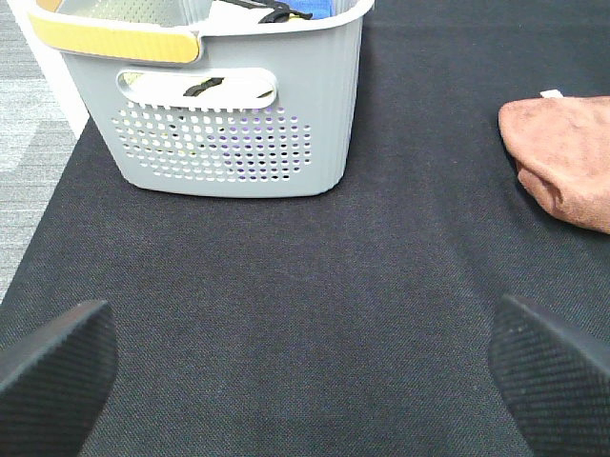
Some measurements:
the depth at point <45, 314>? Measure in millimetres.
391

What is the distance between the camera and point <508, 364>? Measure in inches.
4.5

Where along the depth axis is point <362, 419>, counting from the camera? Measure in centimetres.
33.3

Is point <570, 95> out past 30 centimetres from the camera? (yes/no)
yes

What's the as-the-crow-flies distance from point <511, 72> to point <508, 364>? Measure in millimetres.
557

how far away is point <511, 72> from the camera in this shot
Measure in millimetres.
588

